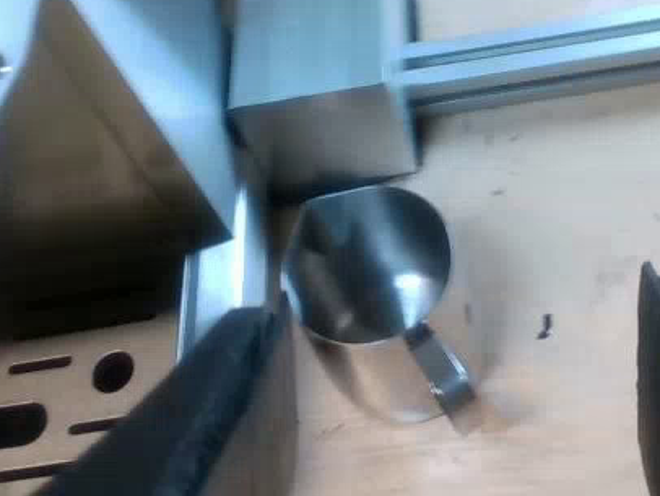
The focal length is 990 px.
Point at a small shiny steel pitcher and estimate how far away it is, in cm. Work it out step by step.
Pixel: (376, 287)
Opposite edges: (357, 189), (405, 421)
Size in pixels = sqrt((405 - 357)**2 + (421 - 189)**2) = 237 px
Physical size ~ 10.8 cm
Distance = focal length * physical size / size in pixels = 990 * 10.8 / 237 = 45.1 cm
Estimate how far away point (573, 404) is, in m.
0.45
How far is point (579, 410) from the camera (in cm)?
44.3
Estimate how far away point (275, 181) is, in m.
0.51
